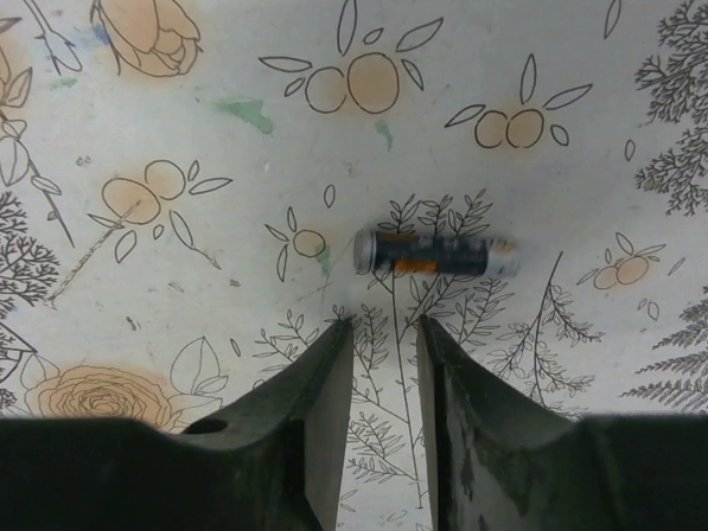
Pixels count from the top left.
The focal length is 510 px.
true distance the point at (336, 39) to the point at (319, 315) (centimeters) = 7
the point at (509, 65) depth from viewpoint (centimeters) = 11
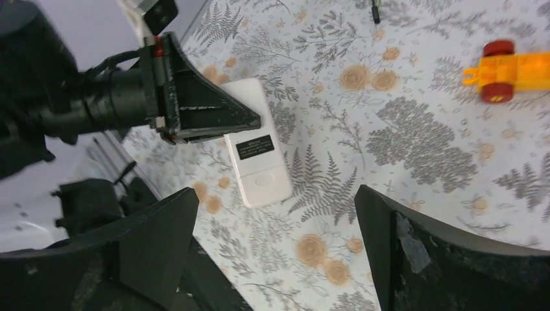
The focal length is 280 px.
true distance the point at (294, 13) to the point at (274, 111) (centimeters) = 18
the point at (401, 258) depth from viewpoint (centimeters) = 10
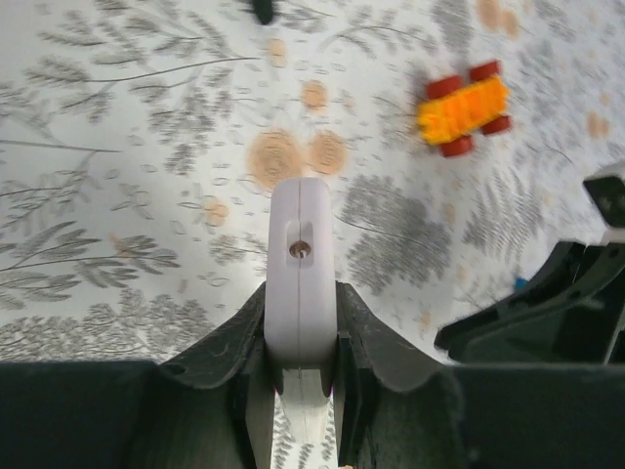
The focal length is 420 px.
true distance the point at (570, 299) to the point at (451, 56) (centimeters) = 23
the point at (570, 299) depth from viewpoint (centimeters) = 24
